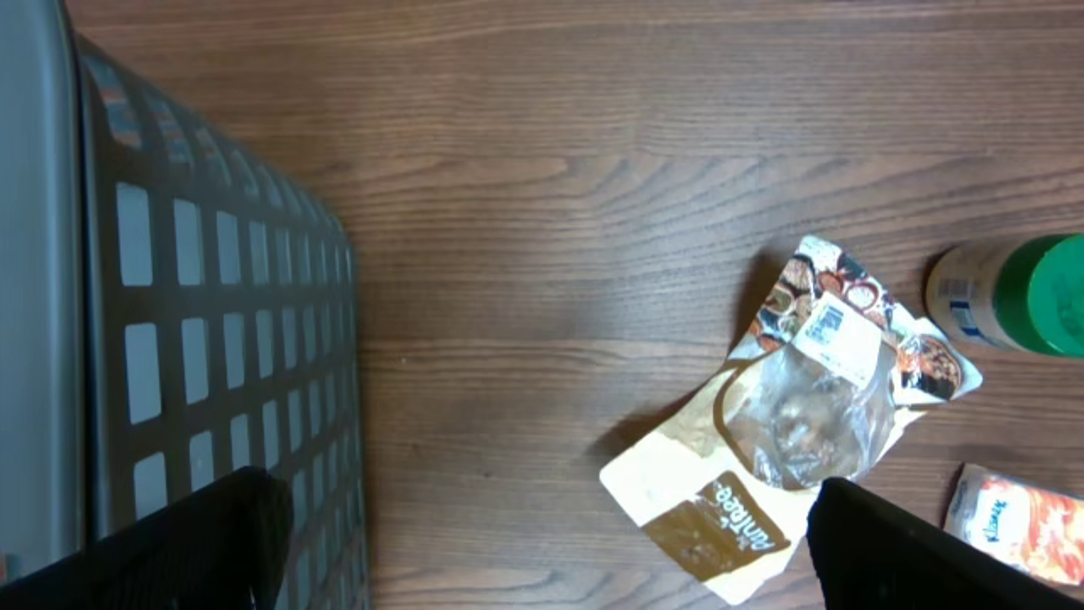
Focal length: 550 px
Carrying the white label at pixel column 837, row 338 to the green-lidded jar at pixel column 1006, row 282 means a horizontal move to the right in the frame.
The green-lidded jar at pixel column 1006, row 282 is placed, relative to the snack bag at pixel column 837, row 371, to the right in this shot.
